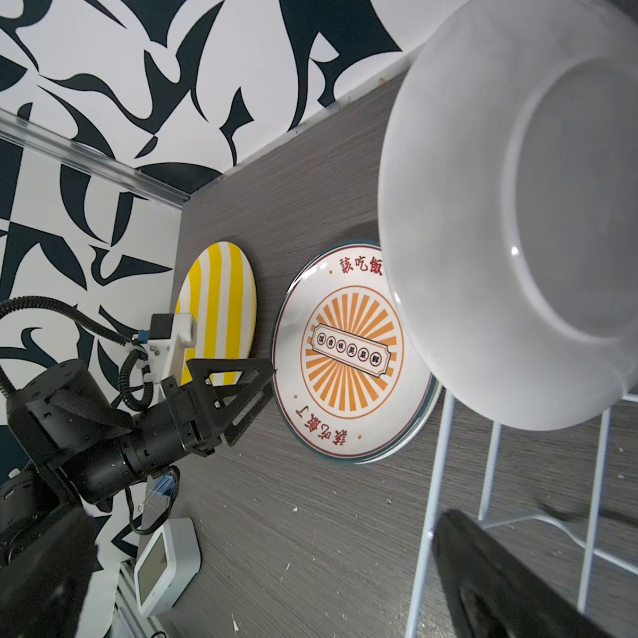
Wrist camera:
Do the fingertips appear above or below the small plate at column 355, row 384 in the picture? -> Below
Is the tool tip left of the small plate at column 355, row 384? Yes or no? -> Yes
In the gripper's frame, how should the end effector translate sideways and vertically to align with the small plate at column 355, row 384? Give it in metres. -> right 0.077, then down 0.121
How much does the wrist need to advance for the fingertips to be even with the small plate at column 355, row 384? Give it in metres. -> 0.231
